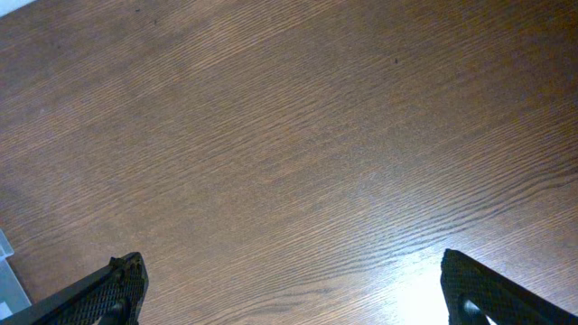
### Estimate the camera's range to the point at (366, 85). (in millimeters) Digits only.
310

### What distance is the point at (545, 101) from the camera at (millimeters)? Digits only.
304

### From where this photo was taken, how far away is the point at (26, 200) (millimeters)? Digits only.
322

### How far off is the point at (441, 222) from the point at (545, 101) (millimeters)? Digits only.
167

### What distance separates the point at (69, 135) from the point at (26, 200) (millimeters)? Digits only.
87

### How far off is the point at (573, 217) from whoever took this picture (millimeters)? Digits only.
303

### How far into the scene is the point at (441, 222), counting from the camera (millimeters)? Digits only.
307

### Let me know the depth of the point at (193, 232). (in millimeters) Digits only.
316

